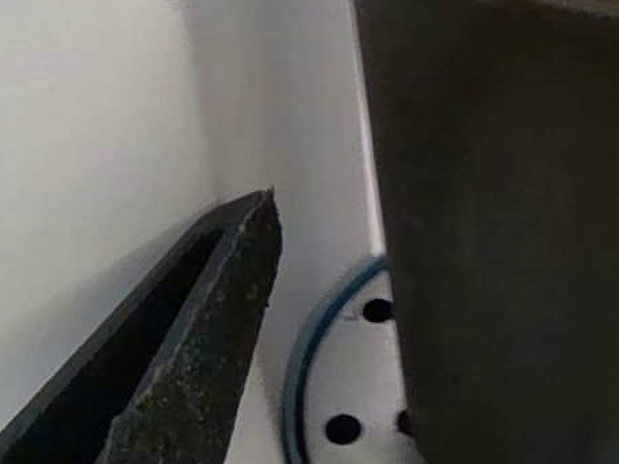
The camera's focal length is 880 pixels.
Distance of pixel [478, 273] from the lens, in cm? Return JSON.
Answer:
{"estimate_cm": 12.7}
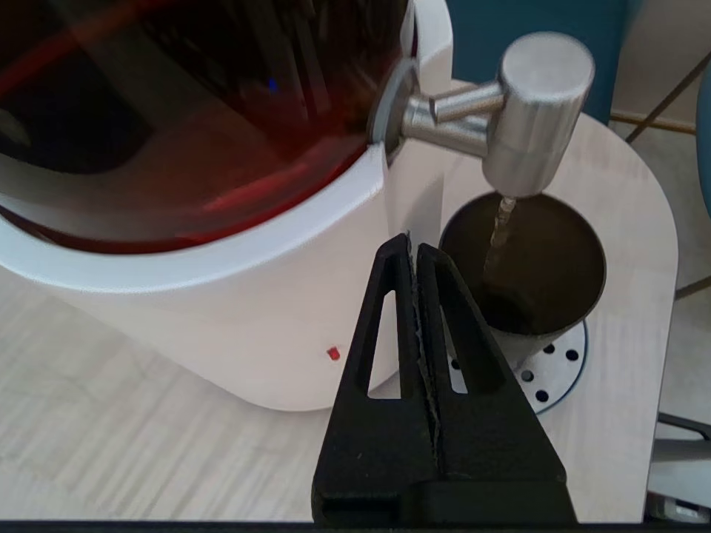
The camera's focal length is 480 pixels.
Distance of pixel [175, 256] from the lens, in cm? Return JSON.
Answer:
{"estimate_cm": 15.6}
